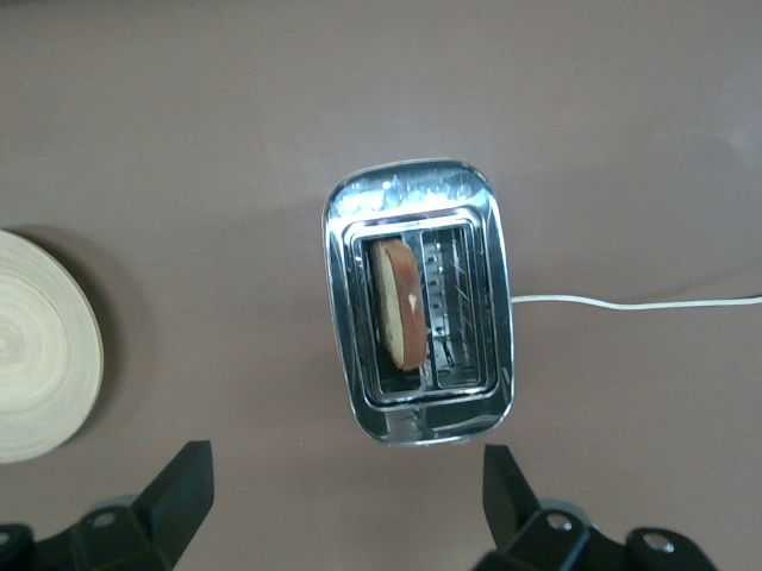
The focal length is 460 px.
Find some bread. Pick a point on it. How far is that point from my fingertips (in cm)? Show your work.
Where the fingertips would meet: at (353, 454), depth ~ 16.4 cm
Bread: at (398, 278), depth ~ 35.3 cm
Ahead = object depth - fingertip depth = 35.3 - 16.4 = 18.9 cm
Right of the fingertips ~ 2.2 cm
Down from the fingertips ~ -6.6 cm
Straight-line distance = sqrt(ahead**2 + right**2 + down**2) = sqrt(18.9**2 + 2.2**2 + (-6.6)**2) = 20.1 cm
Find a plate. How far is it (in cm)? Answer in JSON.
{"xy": [51, 345], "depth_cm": 57.0}
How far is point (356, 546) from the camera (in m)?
0.629
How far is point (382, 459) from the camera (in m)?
0.611
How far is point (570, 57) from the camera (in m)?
0.537
